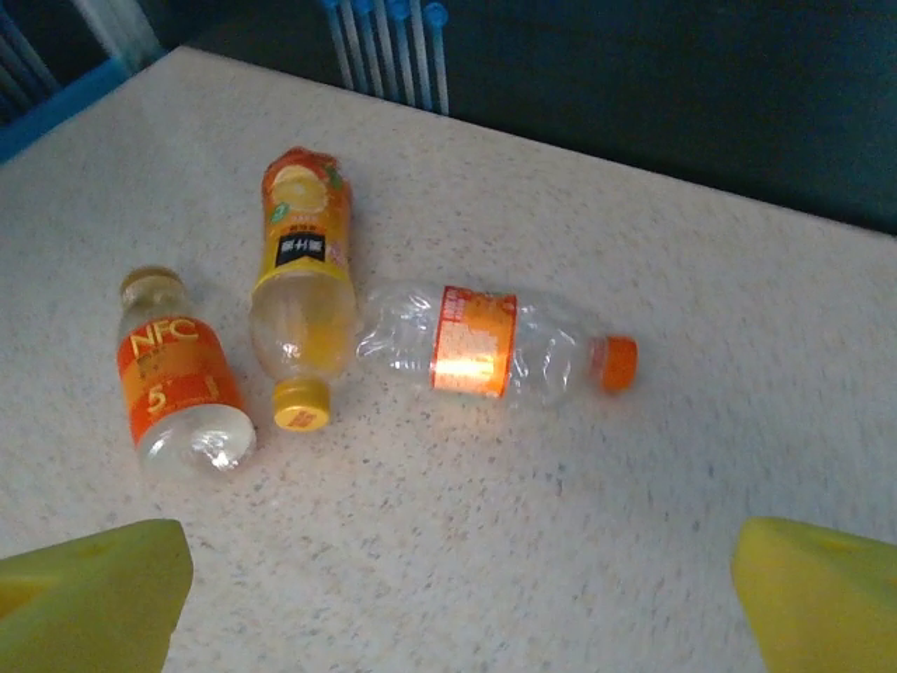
With the gripper at the image centre, which of its sides is more likely to bump the orange cap at (614, 365), right or left?
A. left
B. right
B
With pixel columns counted from the left edge, is the centre column minus the orange cap at (614, 365)'s column positive or negative?
A. positive
B. negative
B
